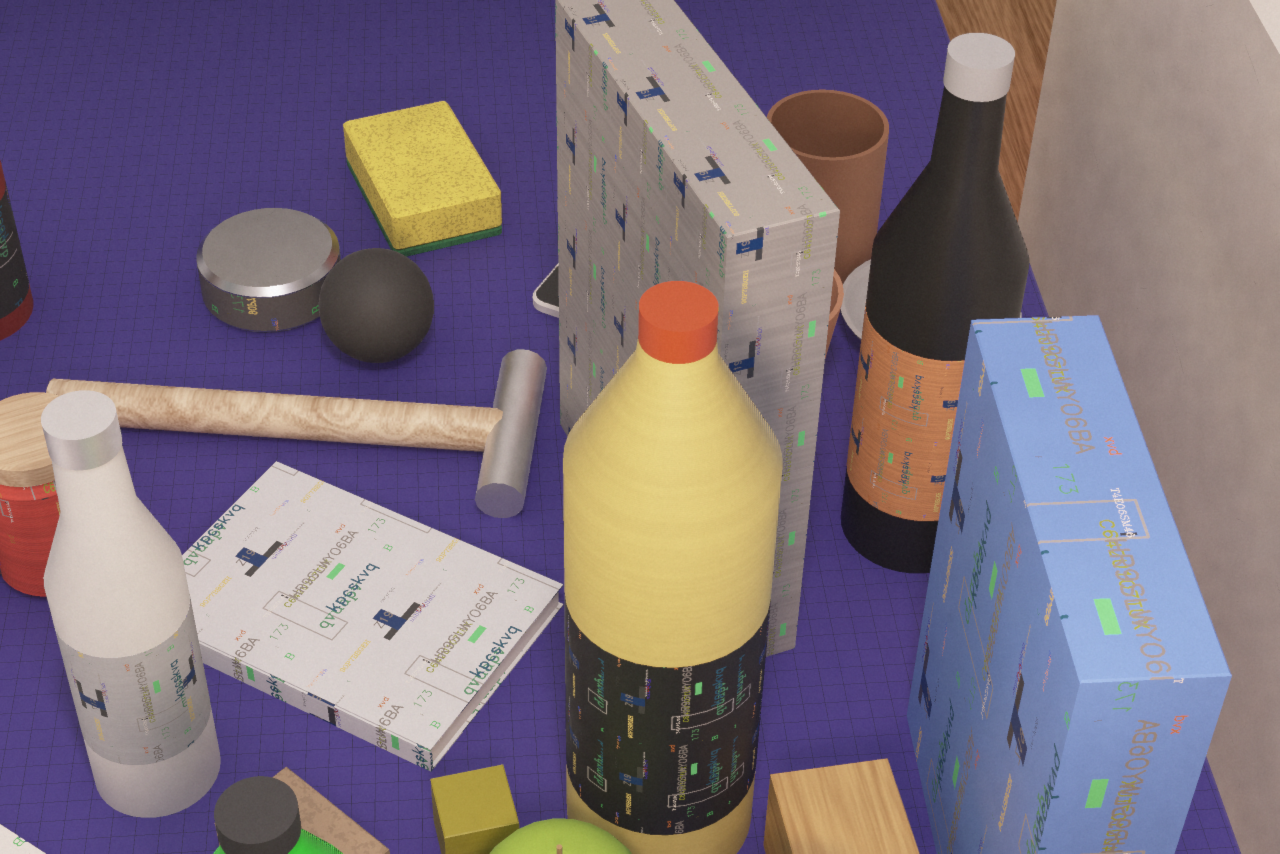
From where the camera sits, does the box @ x=1058, y=614 lie nearer than the surface at x=959, y=463?
yes
How far into the scene is the surface at x=791, y=195, counting from the camera?
89 centimetres
Which is the far one, the sponge @ x=422, y=179 or the bottle @ x=668, y=588?
the sponge
Estimate the distance that separates the box @ x=1058, y=614 and the bottle @ x=668, y=588.
16 centimetres
between the surface at x=985, y=21 and the surface at x=853, y=517 which is further from camera
the surface at x=985, y=21
How far away from the viewer does the surface at x=1096, y=237 sit?
157 centimetres
What distance is the surface at x=581, y=278 from the camera at?
108 centimetres
